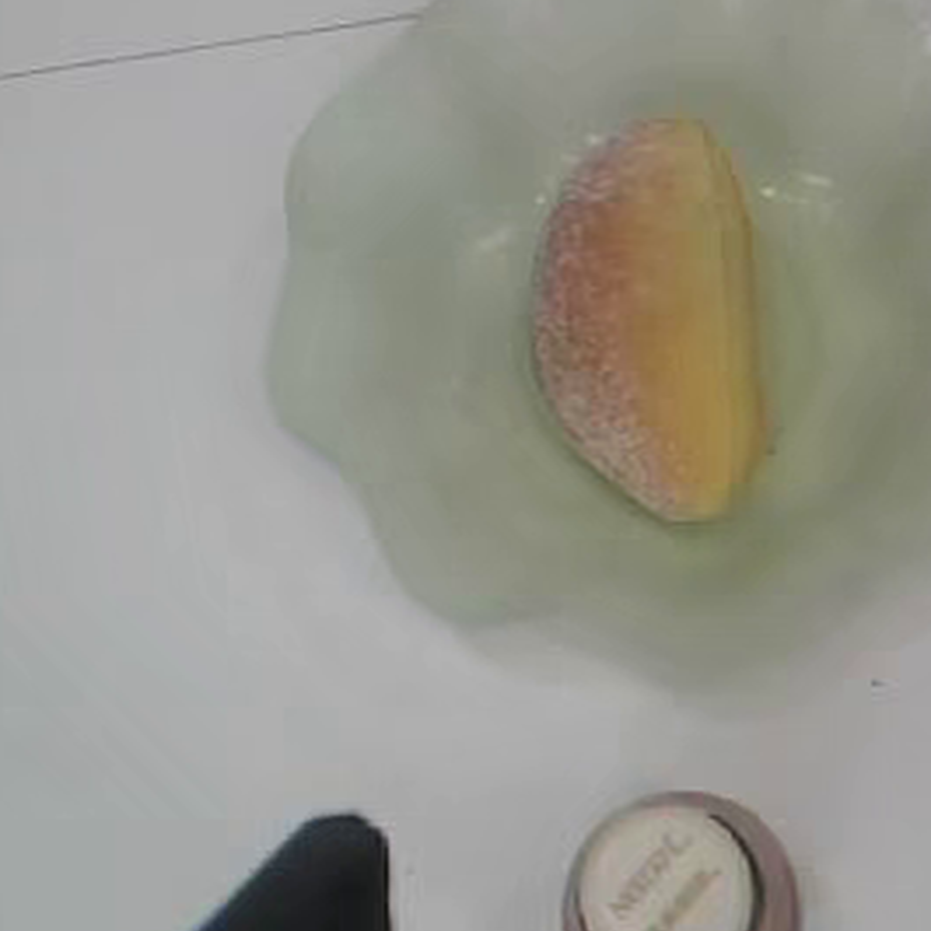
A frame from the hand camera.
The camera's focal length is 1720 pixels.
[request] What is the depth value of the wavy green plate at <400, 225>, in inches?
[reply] About 20.0 inches.
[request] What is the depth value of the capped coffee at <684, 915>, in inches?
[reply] About 12.5 inches.
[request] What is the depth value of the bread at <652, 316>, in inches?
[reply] About 18.2 inches.
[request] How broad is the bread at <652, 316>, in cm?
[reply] It measures about 6.2 centimeters.
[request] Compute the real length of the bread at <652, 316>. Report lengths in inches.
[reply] Best guess, 4.5 inches.
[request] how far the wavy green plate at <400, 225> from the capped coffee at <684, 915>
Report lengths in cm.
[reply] Roughly 26.0 centimeters in a straight line.
